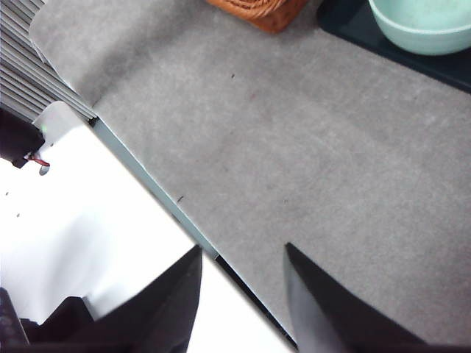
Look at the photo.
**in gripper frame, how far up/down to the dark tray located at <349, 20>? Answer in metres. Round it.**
Up by 0.10 metres

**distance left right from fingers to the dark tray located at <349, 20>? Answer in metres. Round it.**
Right by 0.11 metres

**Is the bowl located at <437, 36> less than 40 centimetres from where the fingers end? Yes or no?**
Yes

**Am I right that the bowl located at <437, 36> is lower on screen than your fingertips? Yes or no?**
No

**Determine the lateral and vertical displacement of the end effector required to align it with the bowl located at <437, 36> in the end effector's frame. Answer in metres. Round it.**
Right by 0.15 metres, up by 0.08 metres

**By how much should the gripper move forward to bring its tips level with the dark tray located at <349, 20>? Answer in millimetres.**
Approximately 286 millimetres

